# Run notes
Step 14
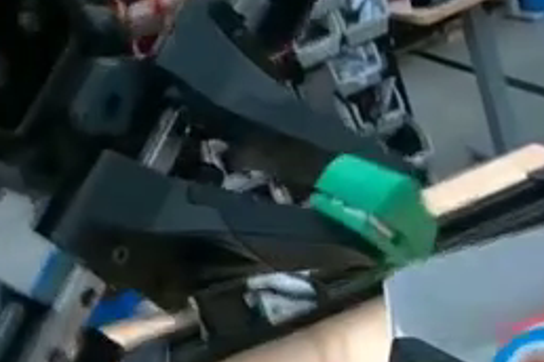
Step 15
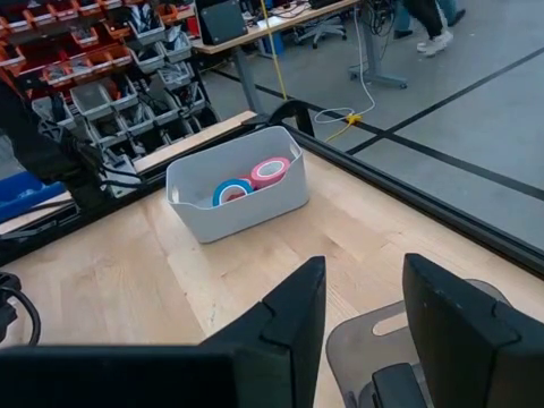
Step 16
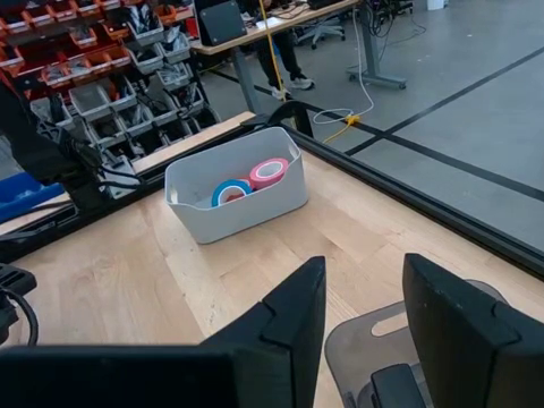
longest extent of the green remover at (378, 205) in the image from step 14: 1.3 in
